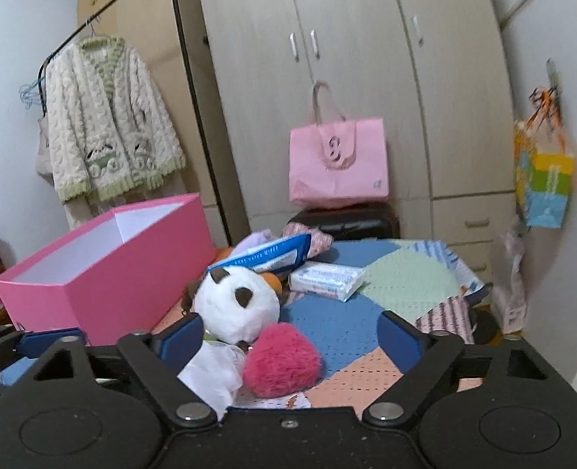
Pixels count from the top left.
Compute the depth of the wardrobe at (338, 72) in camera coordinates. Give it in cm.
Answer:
Estimated at 99.3cm.
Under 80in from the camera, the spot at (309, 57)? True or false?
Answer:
true
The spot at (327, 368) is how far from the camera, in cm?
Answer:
25.3cm or so.
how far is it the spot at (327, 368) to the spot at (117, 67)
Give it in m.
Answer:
My estimate is 1.312m.
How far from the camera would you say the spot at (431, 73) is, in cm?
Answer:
Its depth is about 91.2cm.
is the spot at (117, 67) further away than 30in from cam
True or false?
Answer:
true
